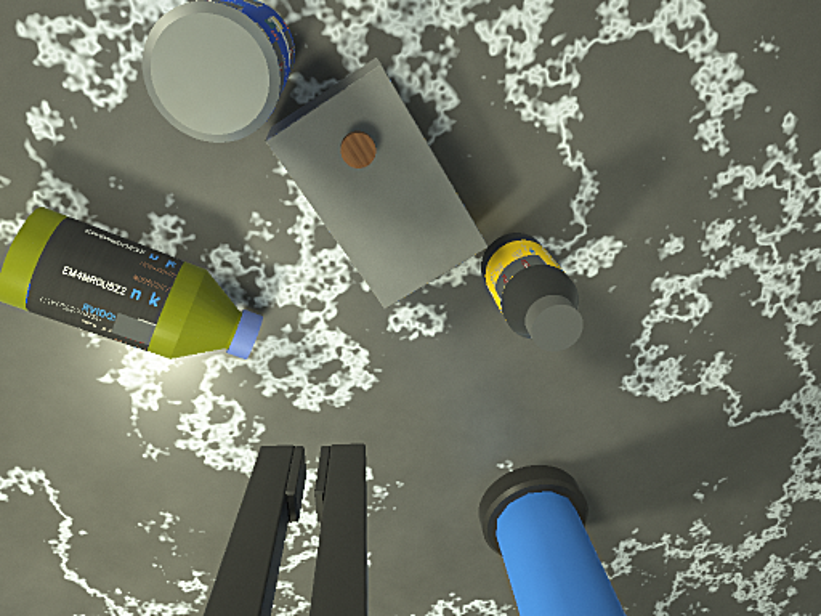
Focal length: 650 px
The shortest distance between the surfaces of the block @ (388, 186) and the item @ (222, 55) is 1.6 cm.
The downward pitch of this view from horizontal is 63°.
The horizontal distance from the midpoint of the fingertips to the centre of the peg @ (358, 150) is 3.2 cm.
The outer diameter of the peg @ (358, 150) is 1.9 cm.
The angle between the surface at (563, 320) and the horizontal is 0°.
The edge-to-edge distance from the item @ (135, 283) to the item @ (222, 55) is 10.2 cm.
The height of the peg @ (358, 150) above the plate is 0.6 cm.
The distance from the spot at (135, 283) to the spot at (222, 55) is 16.9 cm.
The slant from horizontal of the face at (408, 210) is 0°.
